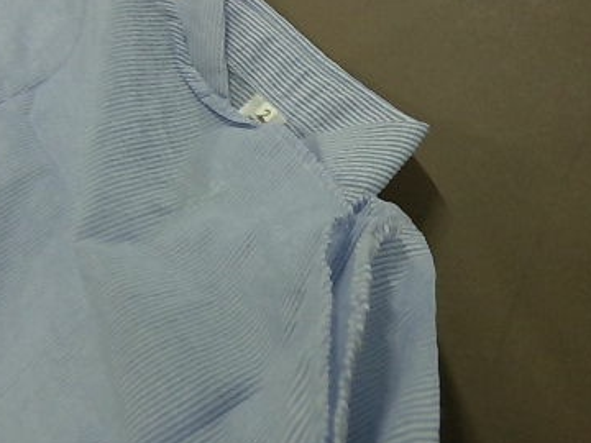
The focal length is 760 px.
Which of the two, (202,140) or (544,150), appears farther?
(202,140)

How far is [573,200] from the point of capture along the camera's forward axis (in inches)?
12.56

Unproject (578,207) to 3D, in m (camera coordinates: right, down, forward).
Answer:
(0.118, -0.006, 0.318)

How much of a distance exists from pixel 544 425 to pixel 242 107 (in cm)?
19.7

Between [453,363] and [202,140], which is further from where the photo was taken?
[202,140]

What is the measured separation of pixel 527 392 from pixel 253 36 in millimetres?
212

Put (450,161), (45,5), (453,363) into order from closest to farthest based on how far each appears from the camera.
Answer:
(453,363) → (450,161) → (45,5)

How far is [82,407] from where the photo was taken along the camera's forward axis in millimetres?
313

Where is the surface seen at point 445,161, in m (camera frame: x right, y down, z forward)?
(0.068, -0.027, 0.342)

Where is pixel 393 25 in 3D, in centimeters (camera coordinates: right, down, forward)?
(4.8, -9.7, 37.1)

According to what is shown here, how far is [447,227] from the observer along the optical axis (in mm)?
334

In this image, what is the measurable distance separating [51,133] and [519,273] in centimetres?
24.5

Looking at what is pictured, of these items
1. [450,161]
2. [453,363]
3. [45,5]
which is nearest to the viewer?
[453,363]

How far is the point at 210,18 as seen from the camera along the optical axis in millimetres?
392

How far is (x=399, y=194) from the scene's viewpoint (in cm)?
34.5

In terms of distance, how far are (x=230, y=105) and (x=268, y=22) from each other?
49 mm

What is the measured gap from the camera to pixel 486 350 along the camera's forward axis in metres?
0.314

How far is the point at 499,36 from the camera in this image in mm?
350

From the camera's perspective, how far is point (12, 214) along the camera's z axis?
38.7cm

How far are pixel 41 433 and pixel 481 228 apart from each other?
20.3 cm

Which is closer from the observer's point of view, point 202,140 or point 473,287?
point 473,287

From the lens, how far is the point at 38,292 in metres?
0.359

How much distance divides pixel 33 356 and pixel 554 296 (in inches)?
8.92
